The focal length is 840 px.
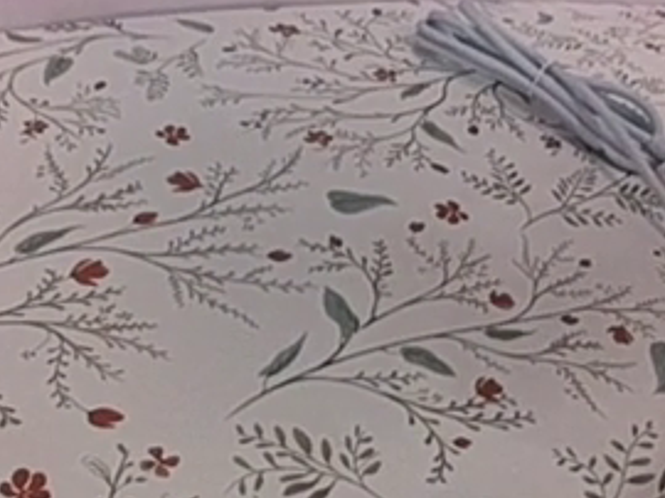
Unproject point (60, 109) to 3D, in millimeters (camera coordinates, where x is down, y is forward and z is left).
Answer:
(-74, 419, 141)

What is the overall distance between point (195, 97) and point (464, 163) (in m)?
0.147

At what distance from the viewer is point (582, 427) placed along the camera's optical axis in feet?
1.015

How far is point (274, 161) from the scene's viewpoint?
1.347ft

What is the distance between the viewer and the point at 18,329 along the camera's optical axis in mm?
303

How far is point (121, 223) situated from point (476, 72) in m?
0.263

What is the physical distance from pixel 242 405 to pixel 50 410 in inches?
2.68

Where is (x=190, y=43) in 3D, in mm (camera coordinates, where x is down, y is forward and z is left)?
(-125, 494, 85)

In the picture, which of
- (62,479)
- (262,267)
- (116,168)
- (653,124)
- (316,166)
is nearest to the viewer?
(62,479)

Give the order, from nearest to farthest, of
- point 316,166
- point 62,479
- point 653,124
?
1. point 62,479
2. point 316,166
3. point 653,124

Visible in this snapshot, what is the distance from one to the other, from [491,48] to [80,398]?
34.1cm

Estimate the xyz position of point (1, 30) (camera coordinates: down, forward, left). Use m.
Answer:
(-0.136, 0.480, 0.202)

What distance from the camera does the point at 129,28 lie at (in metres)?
0.497

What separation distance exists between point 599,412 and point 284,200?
170 mm

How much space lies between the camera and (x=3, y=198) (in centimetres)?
35.9

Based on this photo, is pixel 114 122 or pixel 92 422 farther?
pixel 114 122

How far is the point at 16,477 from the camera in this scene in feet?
0.834

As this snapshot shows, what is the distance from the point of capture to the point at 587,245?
0.401 m

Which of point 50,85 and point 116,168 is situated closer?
point 116,168

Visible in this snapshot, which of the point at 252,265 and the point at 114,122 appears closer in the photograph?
the point at 252,265

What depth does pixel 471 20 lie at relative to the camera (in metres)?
0.508

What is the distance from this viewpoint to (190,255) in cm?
35.0

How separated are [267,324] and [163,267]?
0.051 meters
